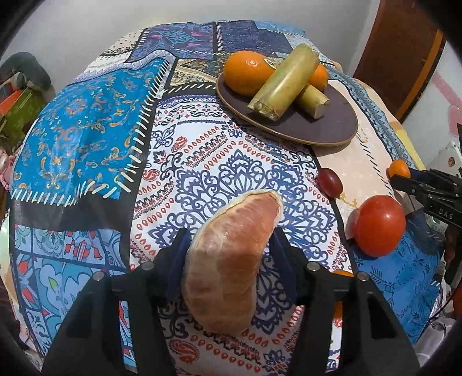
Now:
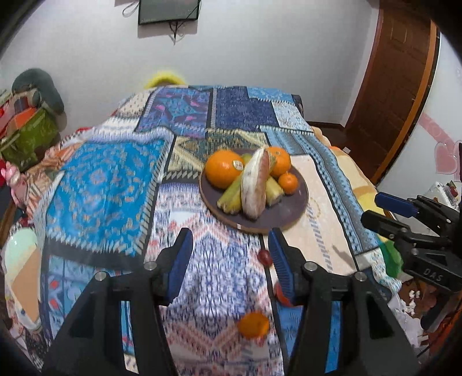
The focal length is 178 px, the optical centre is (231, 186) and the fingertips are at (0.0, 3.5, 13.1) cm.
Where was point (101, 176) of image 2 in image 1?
[80, 104]
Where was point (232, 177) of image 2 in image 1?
[264, 75]
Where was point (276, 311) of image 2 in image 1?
[356, 267]
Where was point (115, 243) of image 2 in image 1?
[90, 182]
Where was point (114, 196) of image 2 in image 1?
[94, 121]
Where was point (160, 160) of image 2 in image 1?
[159, 77]
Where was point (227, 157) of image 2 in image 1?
[254, 55]
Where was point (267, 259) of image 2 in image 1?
[334, 184]
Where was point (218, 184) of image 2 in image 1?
[243, 89]
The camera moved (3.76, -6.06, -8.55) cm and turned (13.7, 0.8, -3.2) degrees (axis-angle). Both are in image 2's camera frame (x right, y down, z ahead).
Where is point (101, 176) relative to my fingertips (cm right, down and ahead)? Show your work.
Match in image 1: (80, 104)
Lens distortion: too large to triangulate
Depth by eye: about 25.3 cm
Right of the camera: about -22.9 cm
Down from the camera: about -1.8 cm
From the fingertips = (right, down, depth) - fingertips = (-22.9, -1.8, 25.3) - (0.0, 3.5, 13.1) = (-22.9, -5.3, 12.2) cm
Between the fingers? no
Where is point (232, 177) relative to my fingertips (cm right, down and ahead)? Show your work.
Match in image 1: (264, 75)
Lens distortion: too large to triangulate
Depth by eye: about 27.6 cm
Right of the camera = (x - centre x) * depth / focal length = (232 - 231) * 27.6 / 178 = 0.2 cm
Down from the camera = (y - centre y) * depth / focal length = (177 - 186) * 27.6 / 178 = -1.4 cm
From the fingertips = (right, down, depth) - fingertips = (0.2, -1.4, 27.6) - (0.0, 3.5, 13.1) = (0.2, -4.9, 14.5) cm
Between the fingers? no
